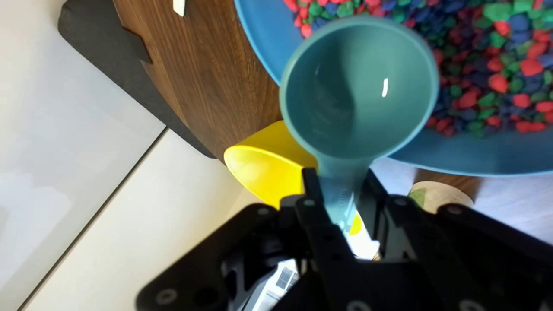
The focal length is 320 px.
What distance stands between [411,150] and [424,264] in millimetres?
120

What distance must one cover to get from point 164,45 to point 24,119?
141.6 centimetres

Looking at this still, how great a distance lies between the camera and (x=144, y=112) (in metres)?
1.776

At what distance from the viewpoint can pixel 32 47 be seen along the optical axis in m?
1.391

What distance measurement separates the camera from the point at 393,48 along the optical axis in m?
0.126

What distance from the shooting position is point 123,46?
139.2cm

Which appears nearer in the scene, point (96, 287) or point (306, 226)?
point (306, 226)

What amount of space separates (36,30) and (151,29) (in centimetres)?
146.2

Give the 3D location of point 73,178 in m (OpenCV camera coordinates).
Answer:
(-1.006, 0.107, 1.547)

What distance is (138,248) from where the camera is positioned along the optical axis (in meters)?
1.752

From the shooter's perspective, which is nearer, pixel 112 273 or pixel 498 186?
pixel 498 186

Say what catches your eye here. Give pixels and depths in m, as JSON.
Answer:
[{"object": "blue measuring spoon", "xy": [358, 86], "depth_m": 0.146}]

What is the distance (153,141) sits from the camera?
180.8 cm

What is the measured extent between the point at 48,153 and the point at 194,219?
32.76 inches

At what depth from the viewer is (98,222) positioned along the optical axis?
1635 mm

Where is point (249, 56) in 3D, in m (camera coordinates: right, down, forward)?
(-0.029, -0.096, 0.303)

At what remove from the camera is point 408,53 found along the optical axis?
0.123 metres

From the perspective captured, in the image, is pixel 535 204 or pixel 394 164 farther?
pixel 394 164
